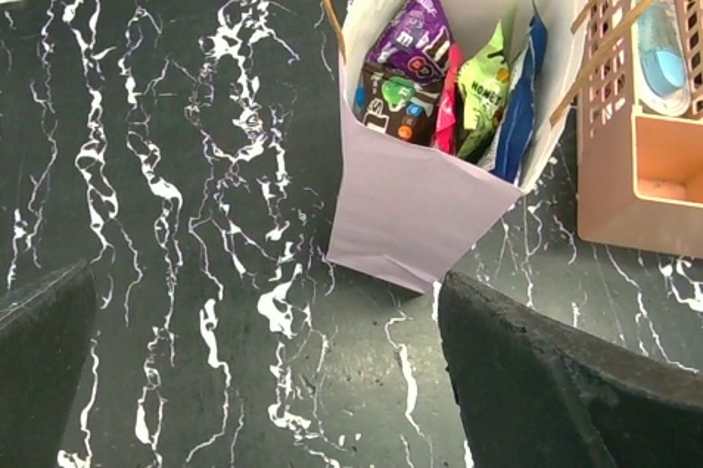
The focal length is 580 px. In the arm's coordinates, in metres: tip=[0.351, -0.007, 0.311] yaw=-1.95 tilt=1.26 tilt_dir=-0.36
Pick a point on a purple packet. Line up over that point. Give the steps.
Purple packet: pixel (414, 44)
Going straight down, the gripper lands at: (287, 388)
Offset right in the image ~ 0.083 m
Offset up in the image ~ 0.195 m
Image right, in the arm's axes = (cos(yaw), sin(yaw)) = (cos(-1.95), sin(-1.95)) = (-0.370, -0.929)
Image up, in the arm's axes = (-sin(yaw), cos(yaw)) = (0.929, -0.370)
Move = offset right * image right + offset up * image up = 0.083 * (-0.370, -0.929) + 0.195 * (0.929, -0.370) = (0.150, -0.149) m
Goal = tip + move = (0.351, -0.007) + (0.150, -0.149) = (0.501, -0.156) m
Length of the move = sqrt(0.150**2 + (-0.149)**2) = 0.211 m
Lined up already (within 0.02 m)? 0.211 >= 0.02, so no
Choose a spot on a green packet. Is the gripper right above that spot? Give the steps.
Green packet: pixel (482, 74)
Going straight down, the gripper lands at: (287, 388)
Offset right in the image ~ 0.119 m
Offset up in the image ~ 0.166 m
Image right, in the arm's axes = (cos(yaw), sin(yaw)) = (cos(-1.95), sin(-1.95)) = (-0.370, -0.929)
Image up, in the arm's axes = (-sin(yaw), cos(yaw)) = (0.929, -0.370)
Move = offset right * image right + offset up * image up = 0.119 * (-0.370, -0.929) + 0.166 * (0.929, -0.370) = (0.110, -0.172) m
Goal = tip + move = (0.351, -0.007) + (0.110, -0.172) = (0.461, -0.179) m
Length of the move = sqrt(0.110**2 + (-0.172)**2) = 0.204 m
Lined up (within 0.02 m)? 0.204 >= 0.02, so no
